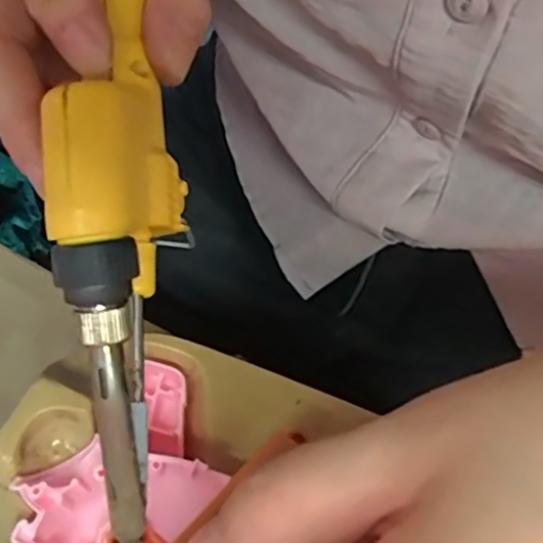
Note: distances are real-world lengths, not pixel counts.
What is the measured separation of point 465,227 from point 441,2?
10.3cm

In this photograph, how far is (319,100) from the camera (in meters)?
0.27

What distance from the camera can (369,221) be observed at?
258mm

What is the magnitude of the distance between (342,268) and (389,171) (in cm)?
6.3

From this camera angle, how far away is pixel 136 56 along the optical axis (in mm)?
157

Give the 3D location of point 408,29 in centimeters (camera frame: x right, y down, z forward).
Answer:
(3.9, -7.0, 18.6)

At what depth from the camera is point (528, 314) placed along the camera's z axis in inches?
11.78

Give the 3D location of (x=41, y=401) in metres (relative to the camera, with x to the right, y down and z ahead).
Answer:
(-0.070, 0.039, 0.189)

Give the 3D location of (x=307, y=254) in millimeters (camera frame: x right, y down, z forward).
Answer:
(15, -10, 316)

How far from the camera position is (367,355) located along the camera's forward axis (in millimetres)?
370

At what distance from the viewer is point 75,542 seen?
197 millimetres

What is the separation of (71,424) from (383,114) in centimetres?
16.8

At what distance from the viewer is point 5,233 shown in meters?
0.68

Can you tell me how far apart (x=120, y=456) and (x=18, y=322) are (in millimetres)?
135

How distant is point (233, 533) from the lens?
0.14 metres

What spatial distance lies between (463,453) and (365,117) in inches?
6.57

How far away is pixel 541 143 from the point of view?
21.2 centimetres
